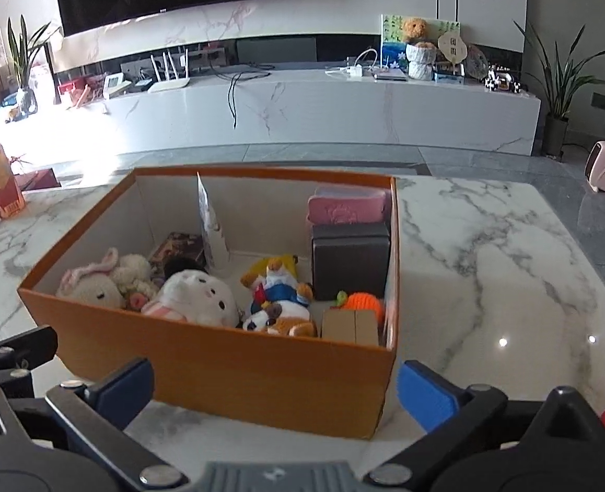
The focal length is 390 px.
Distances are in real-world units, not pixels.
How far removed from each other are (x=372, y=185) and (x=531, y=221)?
0.306 meters

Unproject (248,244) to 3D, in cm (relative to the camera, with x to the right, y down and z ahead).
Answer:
(-6.3, -0.2, 45.3)

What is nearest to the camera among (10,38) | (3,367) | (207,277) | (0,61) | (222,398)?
(3,367)

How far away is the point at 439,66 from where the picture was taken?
1.629m

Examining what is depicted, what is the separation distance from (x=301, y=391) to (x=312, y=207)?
0.189 meters

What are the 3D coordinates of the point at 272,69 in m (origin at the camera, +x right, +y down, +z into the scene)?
(-0.137, -0.887, 1.823)

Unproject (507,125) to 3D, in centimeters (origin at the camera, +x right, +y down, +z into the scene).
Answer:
(98.5, -58.7, 163.7)

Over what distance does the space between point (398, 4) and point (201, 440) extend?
1.913m

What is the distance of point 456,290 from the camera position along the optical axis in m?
0.409

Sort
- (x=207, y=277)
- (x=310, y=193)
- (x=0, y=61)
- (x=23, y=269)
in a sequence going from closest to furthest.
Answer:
(x=207, y=277)
(x=310, y=193)
(x=23, y=269)
(x=0, y=61)

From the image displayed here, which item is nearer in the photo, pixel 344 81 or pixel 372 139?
pixel 344 81

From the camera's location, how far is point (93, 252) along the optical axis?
1.166ft

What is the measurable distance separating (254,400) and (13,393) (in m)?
0.186

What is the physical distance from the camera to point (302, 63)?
1.842 m

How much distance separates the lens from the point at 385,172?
1531mm

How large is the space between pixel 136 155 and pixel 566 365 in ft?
6.365

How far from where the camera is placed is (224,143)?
179.9cm

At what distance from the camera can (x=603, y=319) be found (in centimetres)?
35.6

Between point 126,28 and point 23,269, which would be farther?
point 126,28

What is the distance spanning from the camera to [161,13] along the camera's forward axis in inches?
61.53

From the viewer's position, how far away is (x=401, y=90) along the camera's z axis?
160.4 cm

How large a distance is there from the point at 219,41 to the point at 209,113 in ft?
1.359
